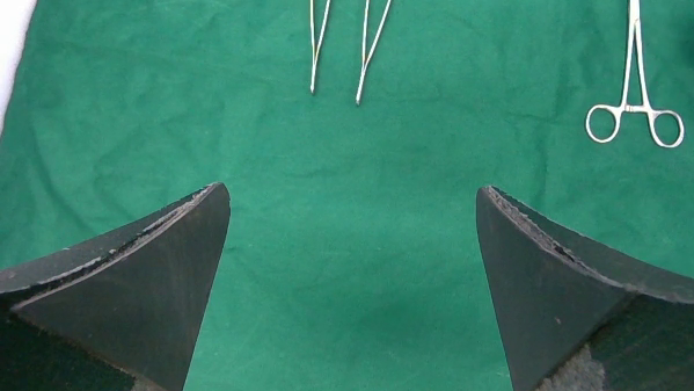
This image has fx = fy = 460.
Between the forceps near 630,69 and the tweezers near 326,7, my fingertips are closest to the tweezers.
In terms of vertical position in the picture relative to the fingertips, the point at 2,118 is further up.
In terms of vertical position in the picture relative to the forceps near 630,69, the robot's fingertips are further down.
